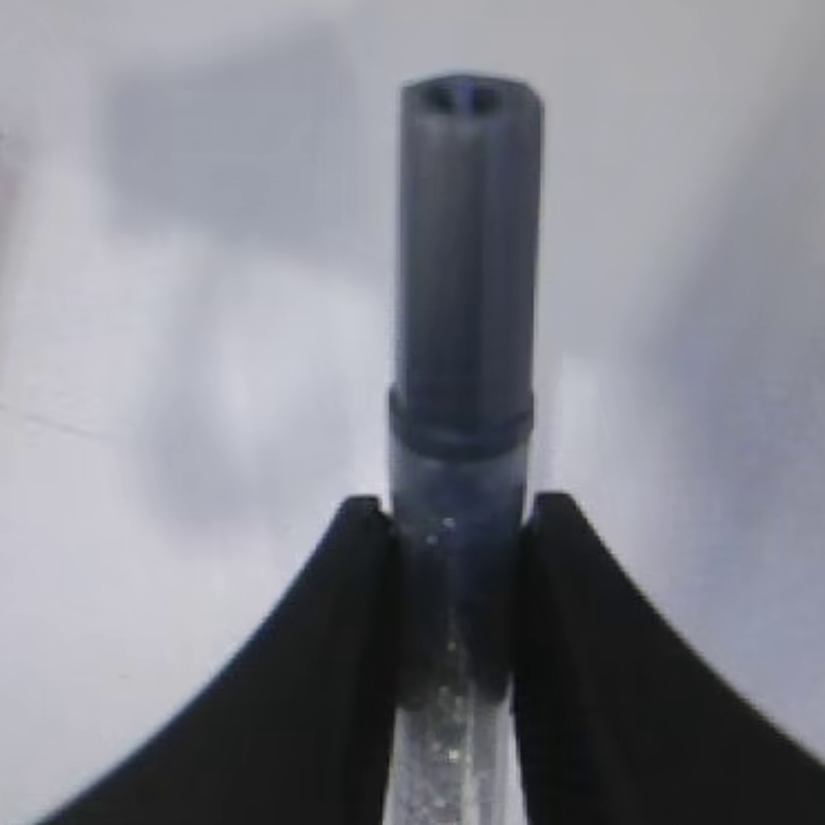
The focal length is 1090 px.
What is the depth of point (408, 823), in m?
0.12
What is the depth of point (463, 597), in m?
0.11
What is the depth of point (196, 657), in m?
0.19
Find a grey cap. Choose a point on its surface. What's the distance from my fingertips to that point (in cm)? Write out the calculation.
Where the fingertips would meet: at (449, 527), depth ≈ 12.1 cm
Grey cap: at (465, 307), depth ≈ 9.2 cm
Forward = object depth - fingertip depth = 9.2 - 12.1 = -2.9 cm
Right of the fingertips ≈ 0.2 cm
Down from the fingertips ≈ -2.5 cm
Distance = √(forward² + right² + down²) = √((-2.9)² + 0.2² + (-2.5)²) = 3.8 cm
